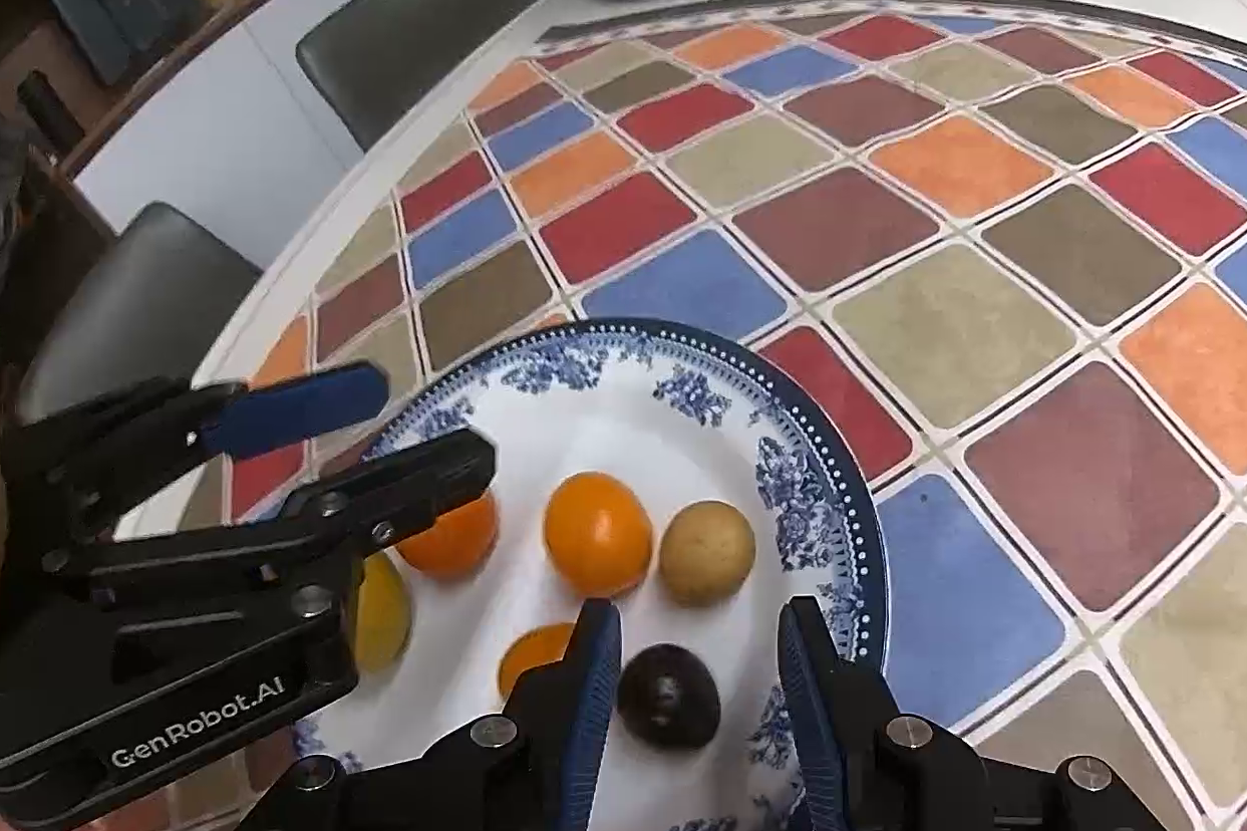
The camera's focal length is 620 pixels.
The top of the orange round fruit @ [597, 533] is 0.03m above the table.
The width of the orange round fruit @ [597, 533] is 0.03m.
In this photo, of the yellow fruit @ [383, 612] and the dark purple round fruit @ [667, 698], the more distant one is the yellow fruit.
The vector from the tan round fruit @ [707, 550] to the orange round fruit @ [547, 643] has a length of 0.05m.
